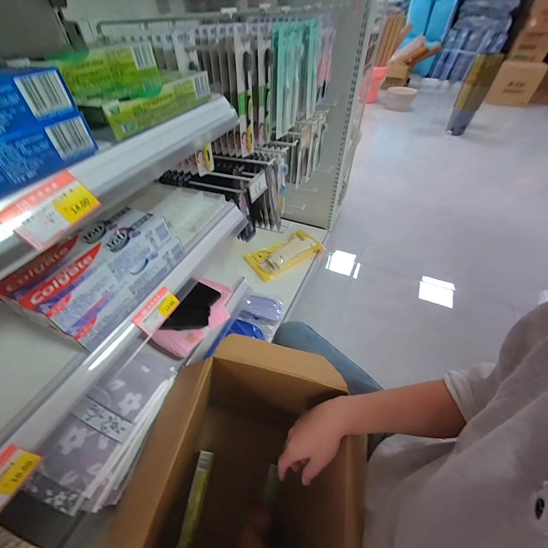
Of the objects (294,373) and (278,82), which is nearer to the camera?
(294,373)

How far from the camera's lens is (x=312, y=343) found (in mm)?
559

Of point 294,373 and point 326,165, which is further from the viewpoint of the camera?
point 326,165

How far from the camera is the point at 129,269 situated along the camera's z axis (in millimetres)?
372

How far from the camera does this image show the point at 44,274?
0.331 m

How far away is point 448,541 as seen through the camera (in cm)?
24.9

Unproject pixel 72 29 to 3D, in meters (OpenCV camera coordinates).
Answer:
(-0.360, -0.437, 0.470)

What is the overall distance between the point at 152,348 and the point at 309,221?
1274 mm

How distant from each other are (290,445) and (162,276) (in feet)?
1.059

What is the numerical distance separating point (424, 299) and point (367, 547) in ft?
4.504

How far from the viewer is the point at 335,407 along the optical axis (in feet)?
1.280

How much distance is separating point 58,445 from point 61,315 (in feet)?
0.667

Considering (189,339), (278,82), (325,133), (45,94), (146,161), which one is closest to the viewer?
(45,94)

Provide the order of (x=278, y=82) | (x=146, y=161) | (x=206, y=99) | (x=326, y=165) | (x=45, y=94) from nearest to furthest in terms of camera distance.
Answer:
(x=45, y=94), (x=146, y=161), (x=206, y=99), (x=278, y=82), (x=326, y=165)

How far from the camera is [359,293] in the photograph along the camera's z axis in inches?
60.07

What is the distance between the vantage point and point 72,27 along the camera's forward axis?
0.472 meters

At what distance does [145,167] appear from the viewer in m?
0.319

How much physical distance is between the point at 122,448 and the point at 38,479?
0.097 metres

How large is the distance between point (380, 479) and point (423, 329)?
3.920ft

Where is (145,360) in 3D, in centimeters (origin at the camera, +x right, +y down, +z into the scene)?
(-22.8, 15.3, 46.7)

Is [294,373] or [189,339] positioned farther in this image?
[189,339]

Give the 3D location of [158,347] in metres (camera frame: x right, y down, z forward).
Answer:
(-0.253, 0.162, 0.577)

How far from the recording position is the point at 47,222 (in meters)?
0.227
